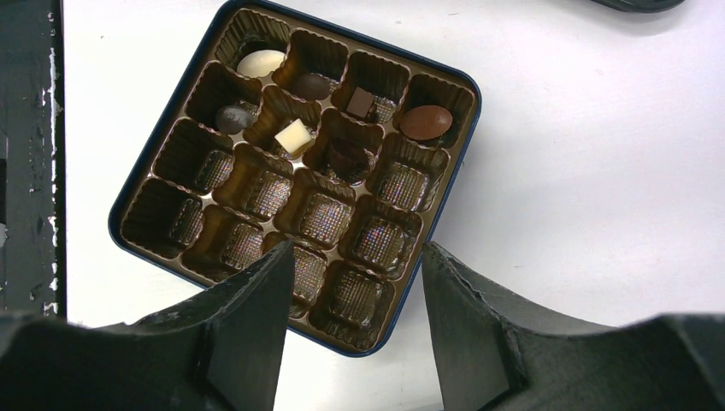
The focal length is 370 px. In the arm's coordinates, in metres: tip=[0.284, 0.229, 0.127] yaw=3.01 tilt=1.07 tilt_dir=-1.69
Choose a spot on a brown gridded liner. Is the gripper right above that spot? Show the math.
Brown gridded liner: pixel (227, 197)
Where the gripper would land: (362, 260)
Error right in the image ≈ -0.090 m
Error up in the image ≈ 0.042 m
Image right, in the arm's axes = (cos(yaw), sin(yaw)) = (cos(3.01), sin(3.01)) = (-0.991, 0.131)
Image up, in the arm's axes = (-sin(yaw), cos(yaw)) = (-0.131, -0.991)
Move = error right * image right + error up * image up = -0.090 * (-0.991, 0.131) + 0.042 * (-0.131, -0.991) = (0.084, -0.053) m
New position = tip + move = (0.284, 0.229) + (0.084, -0.053) = (0.368, 0.176) m
Distance to move = sqrt(0.084^2 + (-0.053)^2) = 0.099 m
Lined up (within 0.02 m)? 0.099 >= 0.02, so no
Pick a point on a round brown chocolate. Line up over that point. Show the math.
Round brown chocolate: pixel (310, 86)
Where the gripper would land: (362, 260)
Error right in the image ≈ -0.038 m
Error up in the image ≈ 0.125 m
Image right, in the arm's axes = (cos(yaw), sin(yaw)) = (cos(3.01), sin(3.01)) = (-0.991, 0.131)
Image up, in the arm's axes = (-sin(yaw), cos(yaw)) = (-0.131, -0.991)
Move = error right * image right + error up * image up = -0.038 * (-0.991, 0.131) + 0.125 * (-0.131, -0.991) = (0.021, -0.129) m
New position = tip + move = (0.284, 0.229) + (0.021, -0.129) = (0.305, 0.100) m
Distance to move = sqrt(0.021^2 + (-0.129)^2) = 0.131 m
Lined up before moving (within 0.02 m)? 0.131 >= 0.02, so no
